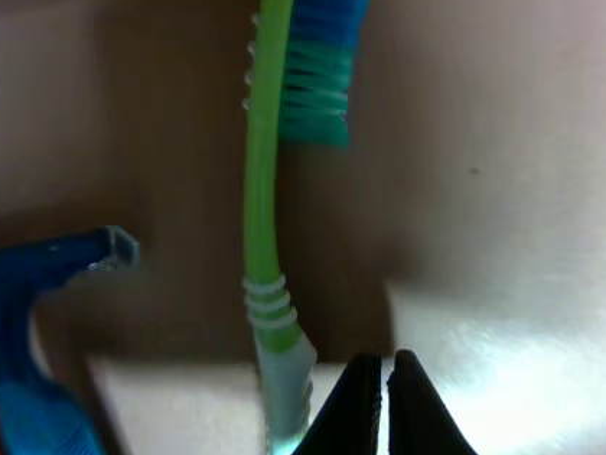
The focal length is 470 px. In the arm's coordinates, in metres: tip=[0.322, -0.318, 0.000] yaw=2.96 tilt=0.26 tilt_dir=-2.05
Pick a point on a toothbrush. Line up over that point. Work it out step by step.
Toothbrush: pixel (315, 3)
Going straight down, the gripper lands at: (367, 354)
Gap right in the image ≈ -0.010 m
Gap up in the image ≈ 0.071 m
Image right, in the arm's axes = (cos(yaw), sin(yaw)) = (cos(2.96), sin(2.96)) = (-0.984, 0.181)
Image up, in the arm's axes = (-sin(yaw), cos(yaw)) = (-0.181, -0.984)
Move = gap right · image right + gap up · image up = -0.010 · (-0.984, 0.181) + 0.071 · (-0.181, -0.984) = (-0.003, -0.072) m
Target = tip + move = (0.322, -0.318) + (-0.003, -0.072) = (0.319, -0.390) m
Length of the move = √((-0.003)² + (-0.072)²) = 0.072 m
Lined up already (within 0.02 m)? 0.072 ≥ 0.02, so no
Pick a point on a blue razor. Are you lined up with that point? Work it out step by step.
Blue razor: pixel (3, 278)
Going straight down, the gripper lands at: (367, 354)
Gap right in the image ≈ -0.066 m
Gap up in the image ≈ 0.023 m
Image right, in the arm's axes = (cos(yaw), sin(yaw)) = (cos(2.96), sin(2.96)) = (-0.984, 0.181)
Image up, in the arm's axes = (-sin(yaw), cos(yaw)) = (-0.181, -0.984)
Move = gap right · image right + gap up · image up = -0.066 · (-0.984, 0.181) + 0.023 · (-0.181, -0.984) = (0.061, -0.035) m
Target = tip + move = (0.322, -0.318) + (0.061, -0.035) = (0.383, -0.353) m
Length of the move = √(0.061² + (-0.035)²) = 0.070 m
Lined up (within 0.02 m)? 0.070 ≥ 0.02, so no
